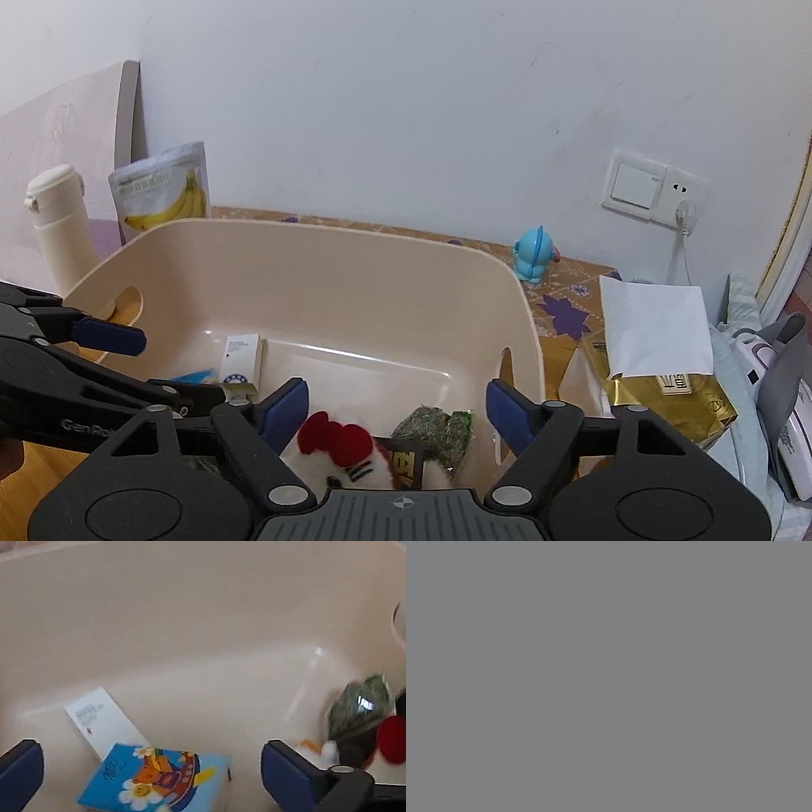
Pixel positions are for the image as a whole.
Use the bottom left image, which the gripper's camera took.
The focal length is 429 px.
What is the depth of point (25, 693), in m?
0.271
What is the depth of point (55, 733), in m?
0.269
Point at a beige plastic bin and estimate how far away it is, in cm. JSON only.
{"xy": [212, 568], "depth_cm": 26.0}
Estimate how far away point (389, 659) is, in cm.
26.6
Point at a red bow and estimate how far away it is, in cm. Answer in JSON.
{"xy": [404, 748], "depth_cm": 15.3}
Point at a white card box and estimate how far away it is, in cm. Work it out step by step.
Location: (101, 722)
Edge pixels: (86, 740), (123, 713)
Apparent span = sqrt((123 - 86)**2 + (740 - 713)**2) = 46 px
Physical span ~ 2.9 cm
Depth = focal length * physical span / apparent span = 429 * 2.9 / 46 = 27.0 cm
